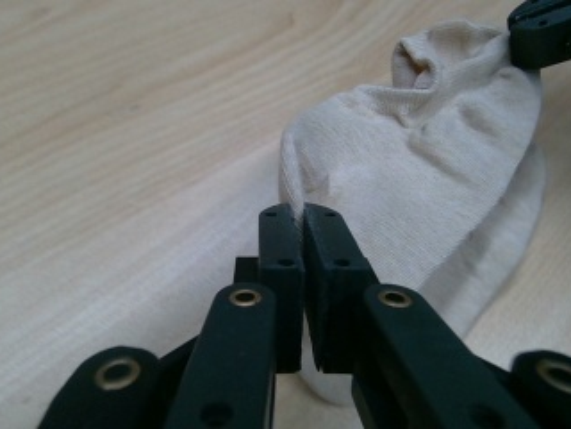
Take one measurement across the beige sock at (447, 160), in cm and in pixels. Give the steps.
Real size ~ 10.5 cm
Opposite edges: (357, 87), (532, 229)
Size in the image = sqrt((532 - 357)**2 + (229 - 87)**2) = 225 px
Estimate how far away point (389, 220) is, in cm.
13.3
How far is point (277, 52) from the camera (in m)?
0.247
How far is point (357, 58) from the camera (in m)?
0.250
